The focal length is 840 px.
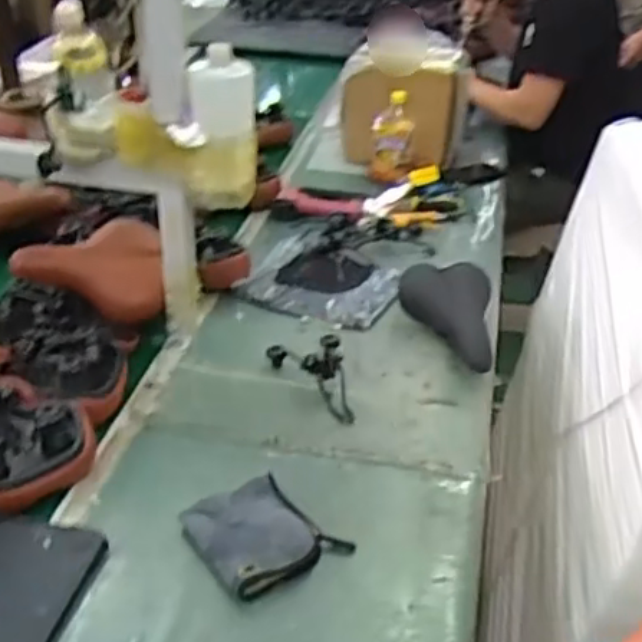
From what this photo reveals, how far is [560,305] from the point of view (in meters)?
1.620

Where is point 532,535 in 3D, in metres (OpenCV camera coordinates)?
(0.392, 0.397, 1.550)

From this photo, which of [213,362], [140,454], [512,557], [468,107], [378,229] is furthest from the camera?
[468,107]

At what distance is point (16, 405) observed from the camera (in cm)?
115.0

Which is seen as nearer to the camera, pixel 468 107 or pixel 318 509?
pixel 318 509

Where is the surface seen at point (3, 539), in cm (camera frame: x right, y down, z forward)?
(-38.3, 26.3, 100.1)

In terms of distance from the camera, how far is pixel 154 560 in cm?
100.0

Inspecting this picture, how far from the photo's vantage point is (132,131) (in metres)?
1.218

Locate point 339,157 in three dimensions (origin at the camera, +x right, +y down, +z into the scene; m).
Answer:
(0.045, -0.399, 2.091)

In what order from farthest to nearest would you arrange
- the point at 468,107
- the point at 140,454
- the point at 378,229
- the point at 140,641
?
the point at 468,107, the point at 378,229, the point at 140,454, the point at 140,641

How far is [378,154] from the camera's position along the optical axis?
1.970m

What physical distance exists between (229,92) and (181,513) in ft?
1.954

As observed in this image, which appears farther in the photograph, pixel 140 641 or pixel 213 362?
pixel 213 362

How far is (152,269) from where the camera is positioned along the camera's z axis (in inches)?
53.37

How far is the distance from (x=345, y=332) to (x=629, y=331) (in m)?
0.568

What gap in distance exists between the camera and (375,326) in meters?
1.446

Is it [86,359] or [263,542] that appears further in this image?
[86,359]

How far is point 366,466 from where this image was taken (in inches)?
45.21

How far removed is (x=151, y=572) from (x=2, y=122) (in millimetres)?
1558

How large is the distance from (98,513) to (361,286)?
66.2cm

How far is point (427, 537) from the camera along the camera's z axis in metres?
1.039

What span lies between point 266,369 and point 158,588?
1.484 feet

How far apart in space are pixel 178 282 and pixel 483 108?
1.133 m
